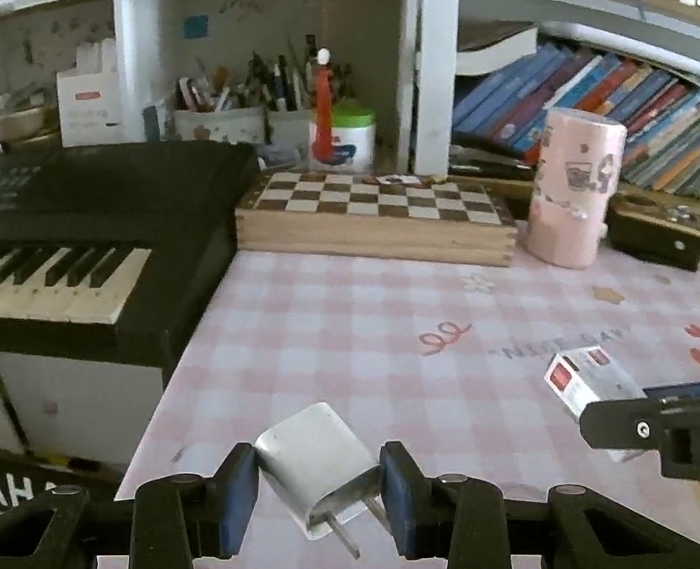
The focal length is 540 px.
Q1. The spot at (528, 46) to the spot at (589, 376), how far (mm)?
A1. They're about 549 mm apart.

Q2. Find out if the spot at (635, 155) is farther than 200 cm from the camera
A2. No

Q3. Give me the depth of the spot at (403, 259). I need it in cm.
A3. The camera is 54.9 cm from the spot at (403, 259).

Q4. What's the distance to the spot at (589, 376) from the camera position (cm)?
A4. Estimated at 20.7 cm.

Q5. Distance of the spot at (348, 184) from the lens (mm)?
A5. Estimated at 611 mm.

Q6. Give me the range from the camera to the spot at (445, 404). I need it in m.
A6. About 0.361 m.

